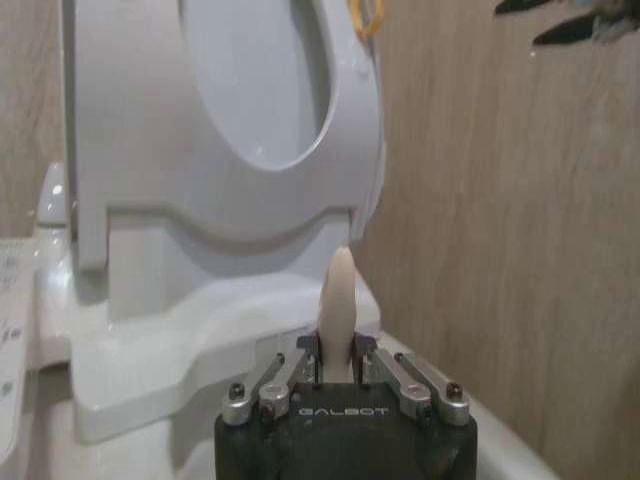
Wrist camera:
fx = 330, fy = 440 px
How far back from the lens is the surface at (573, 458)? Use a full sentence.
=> Measured from the camera, the surface at (573, 458) is 570 millimeters away.
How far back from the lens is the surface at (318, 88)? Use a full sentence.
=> Measured from the camera, the surface at (318, 88) is 475 millimeters away.
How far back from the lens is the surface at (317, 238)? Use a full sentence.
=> Measured from the camera, the surface at (317, 238) is 417 millimeters away.
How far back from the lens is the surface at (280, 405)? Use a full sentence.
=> Measured from the camera, the surface at (280, 405) is 117 millimeters away.
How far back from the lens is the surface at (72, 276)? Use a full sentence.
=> Measured from the camera, the surface at (72, 276) is 258 millimeters away.
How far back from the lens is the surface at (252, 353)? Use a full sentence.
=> Measured from the camera, the surface at (252, 353) is 319 millimeters away.
